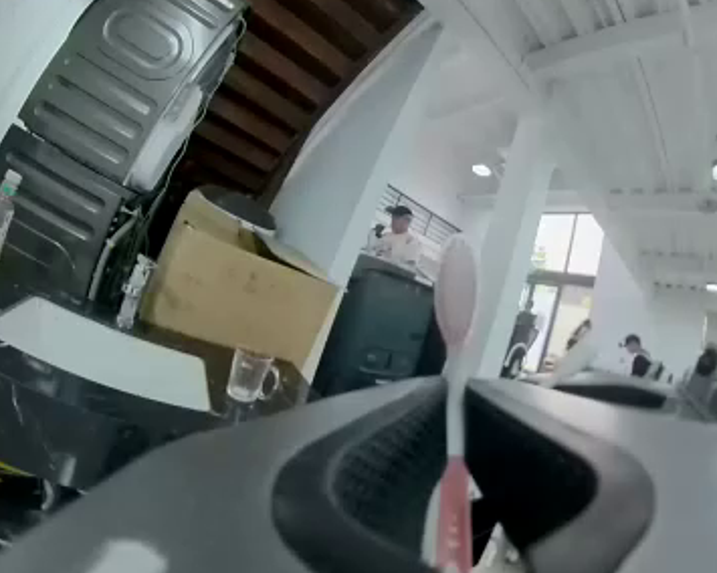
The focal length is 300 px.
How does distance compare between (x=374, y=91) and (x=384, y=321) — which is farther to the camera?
(x=374, y=91)

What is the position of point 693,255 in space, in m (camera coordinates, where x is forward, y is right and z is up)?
(2.678, 4.689, 0.212)

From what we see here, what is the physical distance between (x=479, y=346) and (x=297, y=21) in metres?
2.366

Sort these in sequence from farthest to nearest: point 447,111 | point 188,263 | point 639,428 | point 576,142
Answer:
point 447,111 → point 576,142 → point 188,263 → point 639,428

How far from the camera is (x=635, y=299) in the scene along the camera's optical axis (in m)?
3.789

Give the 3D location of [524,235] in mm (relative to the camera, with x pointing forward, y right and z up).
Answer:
(1590, 965, 285)

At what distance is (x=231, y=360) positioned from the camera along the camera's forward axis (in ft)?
2.933

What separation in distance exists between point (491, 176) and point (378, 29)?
6.638ft

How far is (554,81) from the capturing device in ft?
5.176

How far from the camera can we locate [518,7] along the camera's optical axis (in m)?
1.186

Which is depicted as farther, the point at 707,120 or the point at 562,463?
the point at 707,120

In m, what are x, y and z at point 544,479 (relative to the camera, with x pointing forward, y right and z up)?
(0.068, 0.046, -0.055)

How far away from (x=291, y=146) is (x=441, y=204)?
1.926 meters

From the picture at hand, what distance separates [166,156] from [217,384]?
37.96 inches

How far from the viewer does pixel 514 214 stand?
1.644 meters

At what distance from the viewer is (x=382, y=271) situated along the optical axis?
1.576m

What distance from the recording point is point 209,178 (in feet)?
9.317

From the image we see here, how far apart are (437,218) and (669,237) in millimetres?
3216

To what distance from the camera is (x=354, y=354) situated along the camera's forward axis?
1533 mm

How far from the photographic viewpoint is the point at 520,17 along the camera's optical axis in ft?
4.073

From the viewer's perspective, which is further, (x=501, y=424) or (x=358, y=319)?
(x=358, y=319)

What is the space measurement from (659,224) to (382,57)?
3.789 metres

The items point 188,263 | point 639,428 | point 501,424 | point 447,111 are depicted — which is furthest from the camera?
point 447,111
